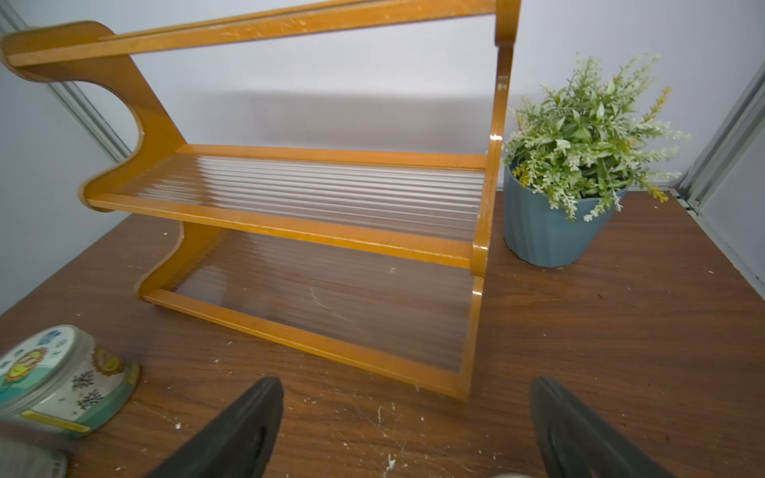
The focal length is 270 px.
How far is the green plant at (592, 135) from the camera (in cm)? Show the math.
Physical size ≈ 13.8 cm
Endpoints: (575, 69), (611, 206)
Apparent size = sqrt((611 - 575)^2 + (206 - 69)^2) = 142 px
Depth = focal length * physical size / apparent size = 270 * 13.8 / 142 = 26.2 cm
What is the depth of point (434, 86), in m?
0.43
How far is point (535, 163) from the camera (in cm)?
29.0
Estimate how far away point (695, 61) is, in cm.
36.5
